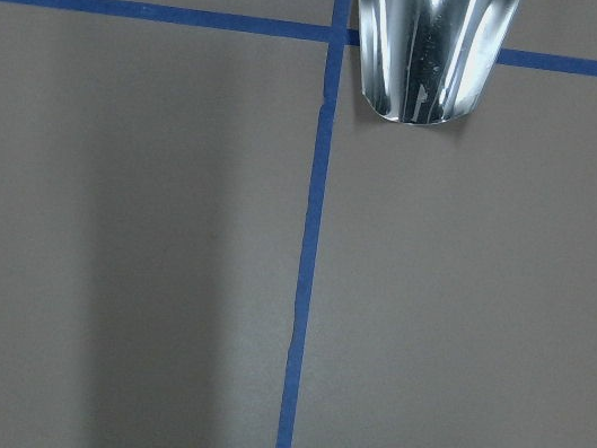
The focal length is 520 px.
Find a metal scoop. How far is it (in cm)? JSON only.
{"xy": [442, 8], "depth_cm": 29.6}
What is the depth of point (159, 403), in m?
0.34
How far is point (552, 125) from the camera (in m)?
0.33
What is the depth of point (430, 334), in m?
0.34
